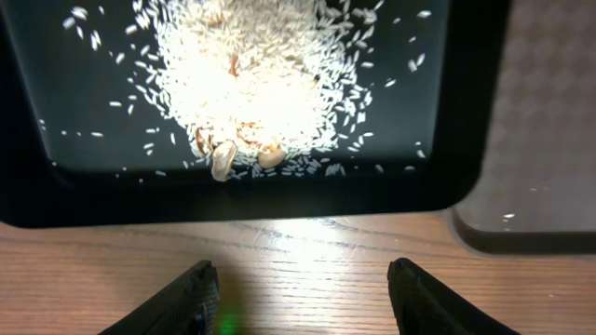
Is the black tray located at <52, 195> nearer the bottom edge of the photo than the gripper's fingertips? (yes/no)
no
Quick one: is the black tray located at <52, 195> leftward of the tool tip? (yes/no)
yes
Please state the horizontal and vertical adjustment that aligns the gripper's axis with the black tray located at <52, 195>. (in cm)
left by 15.2 centimetres; down by 2.4 centimetres
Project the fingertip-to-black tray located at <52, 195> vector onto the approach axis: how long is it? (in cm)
8.6 centimetres
